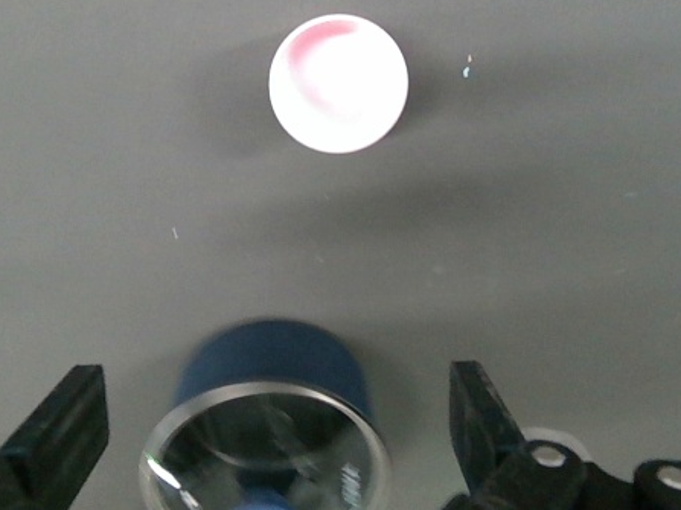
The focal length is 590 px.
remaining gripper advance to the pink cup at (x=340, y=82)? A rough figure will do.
0.24 meters

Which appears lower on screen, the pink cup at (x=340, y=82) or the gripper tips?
the gripper tips

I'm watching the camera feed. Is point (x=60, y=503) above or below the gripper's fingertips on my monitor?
below

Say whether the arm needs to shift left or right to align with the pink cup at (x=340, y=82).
right

